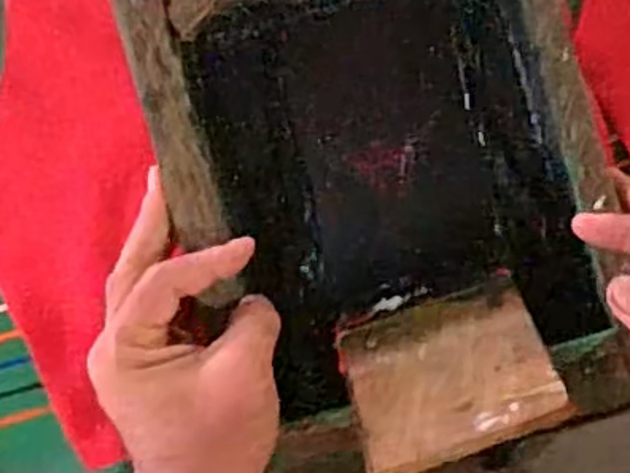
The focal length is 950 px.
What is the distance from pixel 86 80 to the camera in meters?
0.568

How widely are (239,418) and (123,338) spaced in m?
0.067

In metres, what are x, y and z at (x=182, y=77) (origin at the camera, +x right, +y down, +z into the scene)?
(-0.069, -0.083, 0.503)

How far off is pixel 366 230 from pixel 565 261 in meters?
0.112

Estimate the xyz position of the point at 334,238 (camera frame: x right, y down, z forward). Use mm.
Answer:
(11, 1, 531)

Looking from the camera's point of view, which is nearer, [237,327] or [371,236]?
[237,327]

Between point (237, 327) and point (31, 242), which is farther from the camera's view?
point (31, 242)

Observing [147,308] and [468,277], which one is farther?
[468,277]

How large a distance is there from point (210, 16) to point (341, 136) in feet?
0.309

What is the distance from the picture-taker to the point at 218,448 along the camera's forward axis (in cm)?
45.3

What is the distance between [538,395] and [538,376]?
1.2cm

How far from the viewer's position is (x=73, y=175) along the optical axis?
0.562 metres

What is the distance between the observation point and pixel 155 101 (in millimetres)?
497

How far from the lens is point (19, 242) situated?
0.556 metres

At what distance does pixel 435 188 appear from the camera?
0.528 m

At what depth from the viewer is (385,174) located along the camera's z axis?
1.735 ft

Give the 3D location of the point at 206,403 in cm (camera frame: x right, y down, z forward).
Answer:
(-5.0, 7.8, 45.0)

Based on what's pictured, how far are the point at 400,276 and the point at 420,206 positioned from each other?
0.041m

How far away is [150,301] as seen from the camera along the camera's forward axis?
0.466 m

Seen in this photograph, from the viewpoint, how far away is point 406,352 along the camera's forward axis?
49.1cm

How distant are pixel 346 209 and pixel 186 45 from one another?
123 mm
